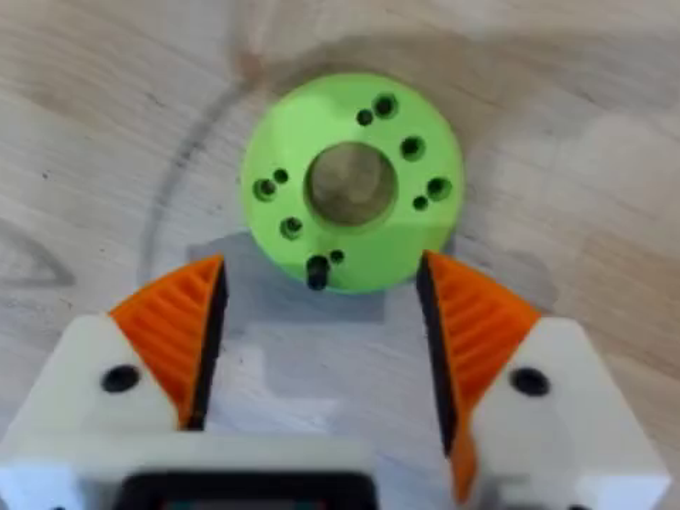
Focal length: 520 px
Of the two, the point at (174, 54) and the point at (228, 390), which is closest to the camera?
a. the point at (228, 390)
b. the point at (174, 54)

b. the point at (174, 54)

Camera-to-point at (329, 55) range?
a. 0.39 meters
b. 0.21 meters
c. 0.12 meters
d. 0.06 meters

b. 0.21 meters

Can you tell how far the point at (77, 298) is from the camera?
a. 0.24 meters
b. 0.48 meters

a. 0.24 meters

